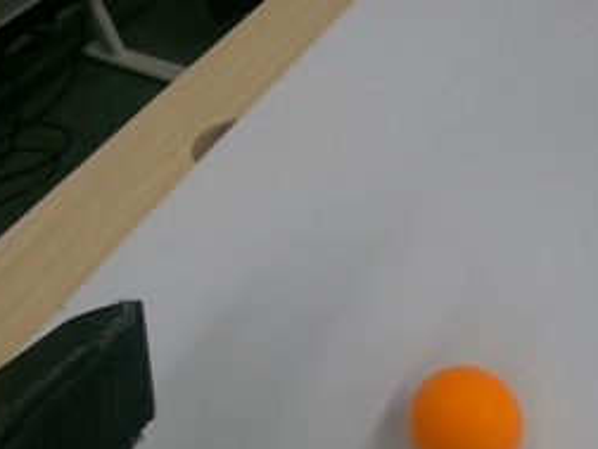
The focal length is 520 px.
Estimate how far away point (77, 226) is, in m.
0.31
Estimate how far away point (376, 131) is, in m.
0.31
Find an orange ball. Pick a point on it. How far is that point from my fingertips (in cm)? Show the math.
Where the fingertips would meet: at (399, 319), depth: about 11.4 cm
Orange ball: at (466, 419), depth: about 17.2 cm
Forward = object depth - fingertip depth = 17.2 - 11.4 = 5.8 cm
Right of the fingertips: about 2.7 cm
Down from the fingertips: about 3.7 cm
Straight-line distance = sqrt(forward^2 + right^2 + down^2) = sqrt(5.8^2 + 2.7^2 + 3.7^2) = 7.4 cm
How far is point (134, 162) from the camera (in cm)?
34.4
